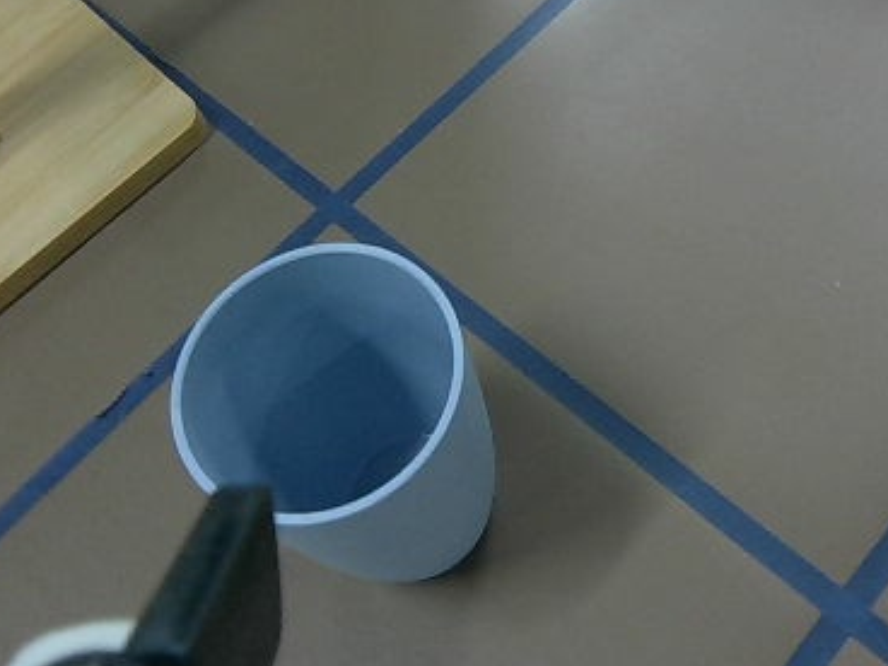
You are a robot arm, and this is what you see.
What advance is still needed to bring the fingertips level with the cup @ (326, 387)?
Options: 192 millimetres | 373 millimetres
192 millimetres

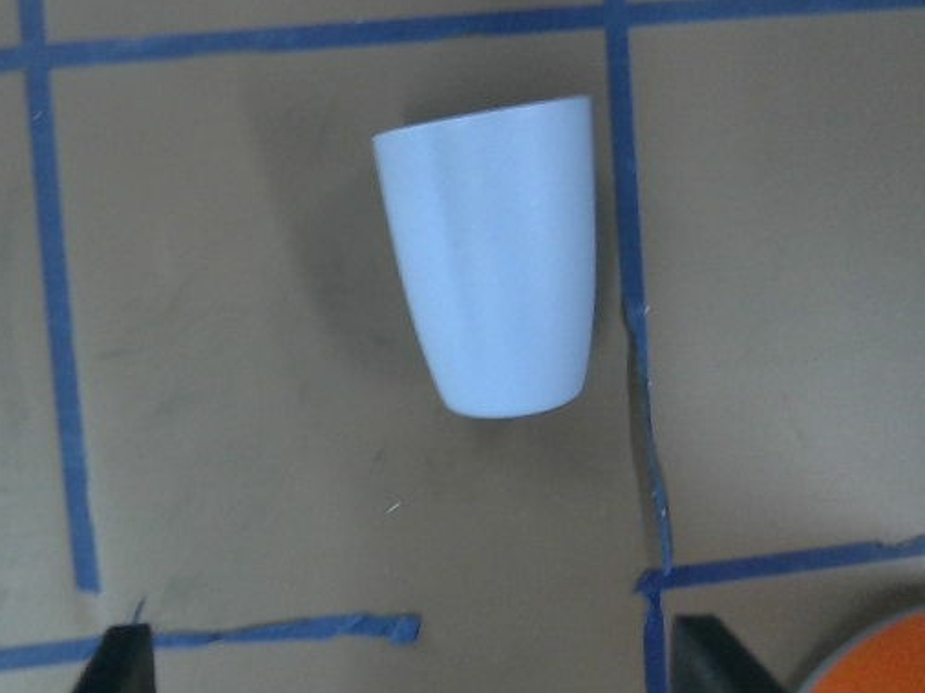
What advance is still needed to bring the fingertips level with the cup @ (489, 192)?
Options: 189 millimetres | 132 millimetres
132 millimetres

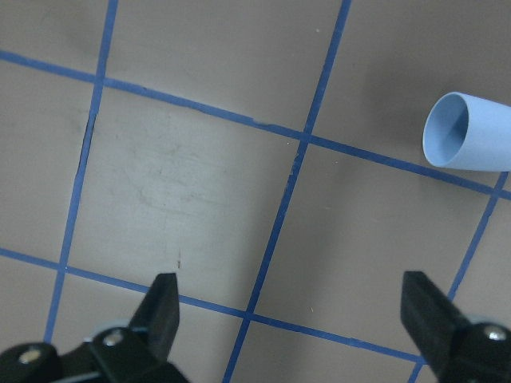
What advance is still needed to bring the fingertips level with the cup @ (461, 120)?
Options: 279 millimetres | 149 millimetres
279 millimetres

